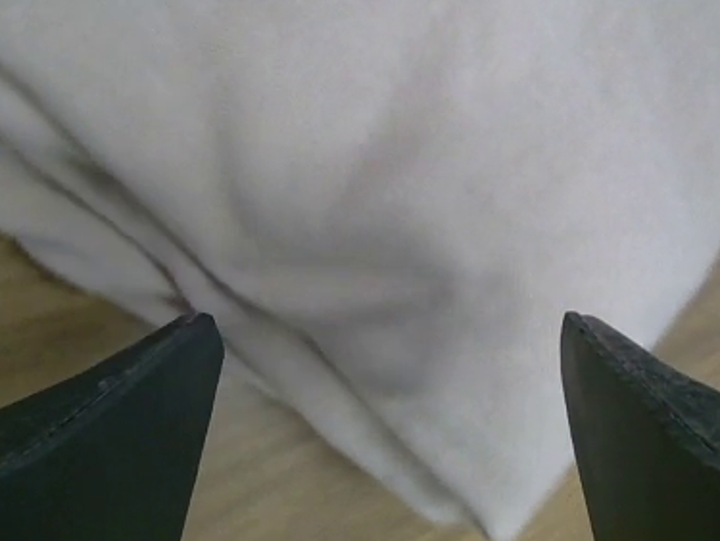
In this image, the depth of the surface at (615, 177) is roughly 18.0 cm.
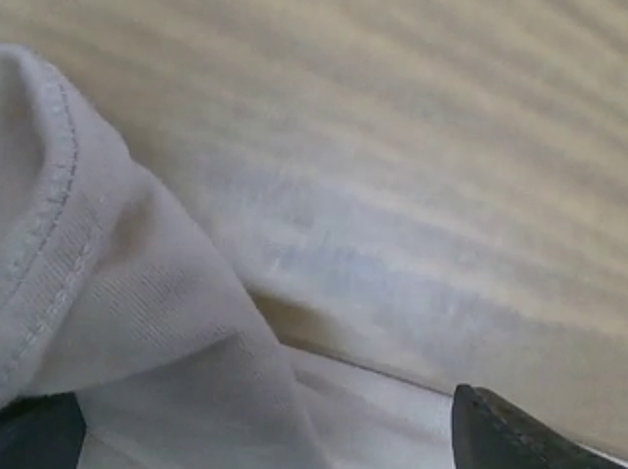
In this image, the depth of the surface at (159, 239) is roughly 13.6 cm.
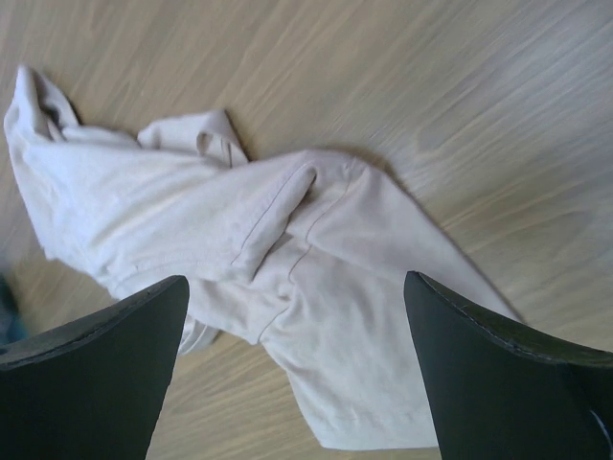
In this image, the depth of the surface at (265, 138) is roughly 27.0 cm.
